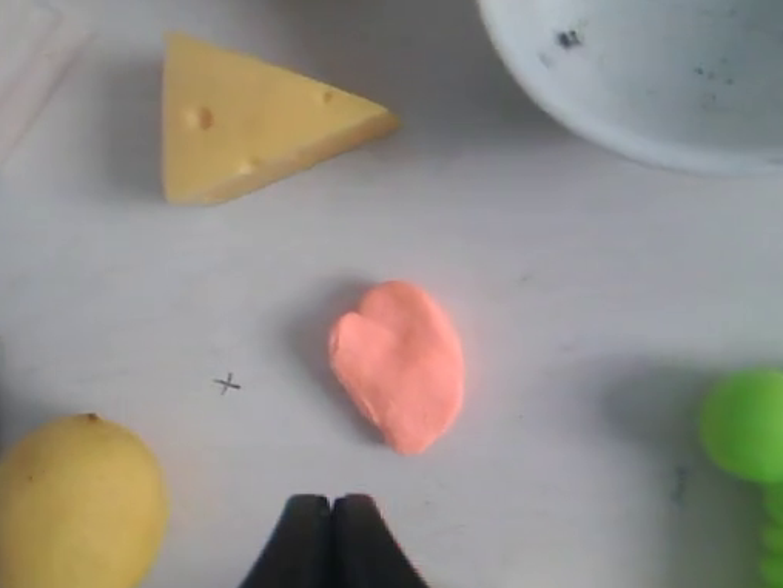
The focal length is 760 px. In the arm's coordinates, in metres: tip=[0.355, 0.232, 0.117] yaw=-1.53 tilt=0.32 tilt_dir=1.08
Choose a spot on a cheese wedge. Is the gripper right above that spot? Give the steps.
Cheese wedge: pixel (245, 122)
Spot straight below the gripper: (430, 377)
Gap right in the picture ~ -0.058 m
Gap up in the picture ~ 0.075 m
Picture right, in the arm's axes = (cos(yaw), sin(yaw)) = (cos(-1.53), sin(-1.53)) = (0.041, -0.999)
Picture up, in the arm's axes = (-sin(yaw), cos(yaw)) = (0.999, 0.041)
Move = gap right * picture right + gap up * picture up = -0.058 * (0.041, -0.999) + 0.075 * (0.999, 0.041) = (0.073, 0.061) m
Target = tip + move = (0.355, 0.232) + (0.073, 0.061) = (0.428, 0.293) m
Length of the move = sqrt(0.073**2 + 0.061**2) = 0.095 m
Lined up (within 0.02 m)? 0.095 >= 0.02, so no
